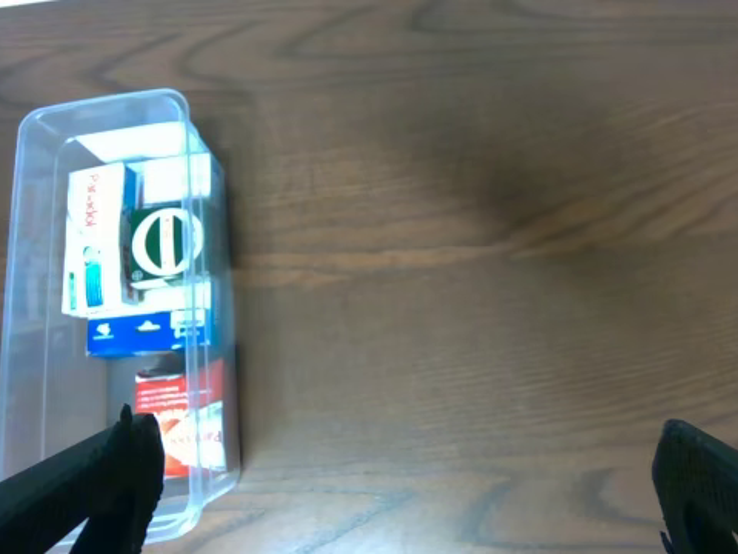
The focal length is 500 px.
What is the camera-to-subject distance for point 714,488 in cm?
7.4

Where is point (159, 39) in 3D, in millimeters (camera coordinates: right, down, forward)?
(-216, -246, 530)

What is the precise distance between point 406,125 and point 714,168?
0.28 meters

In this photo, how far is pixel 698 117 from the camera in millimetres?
440

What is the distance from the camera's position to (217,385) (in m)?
0.40

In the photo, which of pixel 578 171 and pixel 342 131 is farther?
pixel 342 131

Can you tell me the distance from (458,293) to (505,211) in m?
0.09

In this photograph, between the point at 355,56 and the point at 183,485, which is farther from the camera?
the point at 355,56

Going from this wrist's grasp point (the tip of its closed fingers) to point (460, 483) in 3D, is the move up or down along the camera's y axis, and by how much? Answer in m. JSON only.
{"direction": "down", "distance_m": 0.128}

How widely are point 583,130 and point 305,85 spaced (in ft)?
0.89

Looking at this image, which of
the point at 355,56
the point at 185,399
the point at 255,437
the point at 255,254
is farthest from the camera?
the point at 355,56

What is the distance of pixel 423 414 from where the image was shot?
1.326 feet

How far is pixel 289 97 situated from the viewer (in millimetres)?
495

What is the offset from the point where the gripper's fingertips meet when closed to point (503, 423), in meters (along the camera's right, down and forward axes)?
(0.101, 0.084, 0.300)

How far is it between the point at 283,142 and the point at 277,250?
0.11 meters

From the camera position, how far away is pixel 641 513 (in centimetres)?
36.5

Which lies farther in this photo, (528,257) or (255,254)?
(255,254)

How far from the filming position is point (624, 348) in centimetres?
39.7

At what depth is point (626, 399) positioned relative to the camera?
0.39 metres

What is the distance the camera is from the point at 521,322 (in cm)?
41.3

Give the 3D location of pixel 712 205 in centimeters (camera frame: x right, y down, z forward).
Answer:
(30.5, -6.3, 41.8)

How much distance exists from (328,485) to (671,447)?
352mm

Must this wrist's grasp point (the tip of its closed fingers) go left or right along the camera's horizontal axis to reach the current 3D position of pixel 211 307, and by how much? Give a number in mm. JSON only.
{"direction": "left", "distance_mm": 129}

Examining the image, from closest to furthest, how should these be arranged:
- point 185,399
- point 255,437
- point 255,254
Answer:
point 185,399
point 255,437
point 255,254

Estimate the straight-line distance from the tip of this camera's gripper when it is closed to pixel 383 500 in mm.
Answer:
329

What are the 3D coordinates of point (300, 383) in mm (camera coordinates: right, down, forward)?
(-56, 89, 423)
